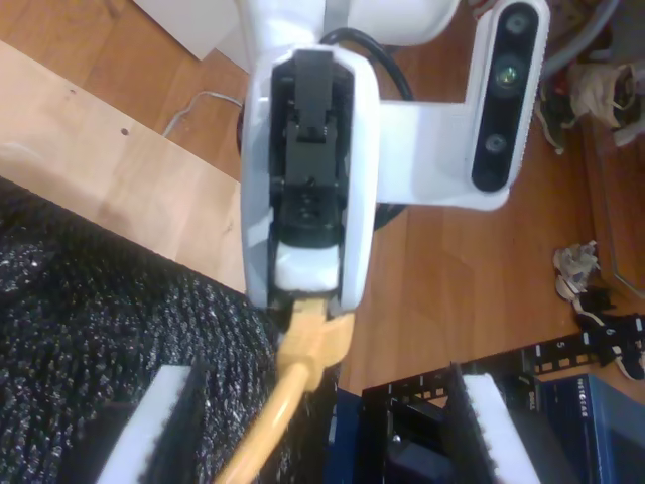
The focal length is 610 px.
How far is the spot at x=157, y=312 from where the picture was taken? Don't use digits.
fifty centimetres
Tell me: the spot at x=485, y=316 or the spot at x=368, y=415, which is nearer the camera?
the spot at x=368, y=415
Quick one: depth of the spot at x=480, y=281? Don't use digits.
two hundred seventy-five centimetres
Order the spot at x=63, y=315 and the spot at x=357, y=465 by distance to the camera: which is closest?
the spot at x=63, y=315
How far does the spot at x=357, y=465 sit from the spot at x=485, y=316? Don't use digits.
two hundred twelve centimetres
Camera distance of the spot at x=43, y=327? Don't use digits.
forty-four centimetres
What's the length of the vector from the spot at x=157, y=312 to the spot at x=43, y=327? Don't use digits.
nine centimetres
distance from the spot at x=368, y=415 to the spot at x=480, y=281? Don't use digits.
two hundred fifteen centimetres
